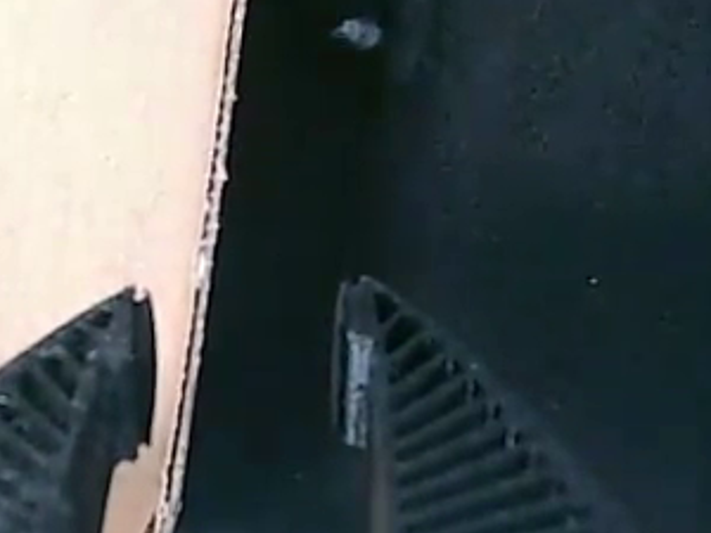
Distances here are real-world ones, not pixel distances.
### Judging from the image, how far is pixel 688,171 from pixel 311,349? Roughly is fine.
Looks like 72 mm.

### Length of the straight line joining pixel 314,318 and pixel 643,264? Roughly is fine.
Somewhere around 58 mm.

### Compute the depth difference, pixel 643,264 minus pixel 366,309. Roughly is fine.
By about 60 mm.

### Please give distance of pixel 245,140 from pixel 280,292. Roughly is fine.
They're about 27 mm apart.

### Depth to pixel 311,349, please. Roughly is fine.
That's 189 mm.

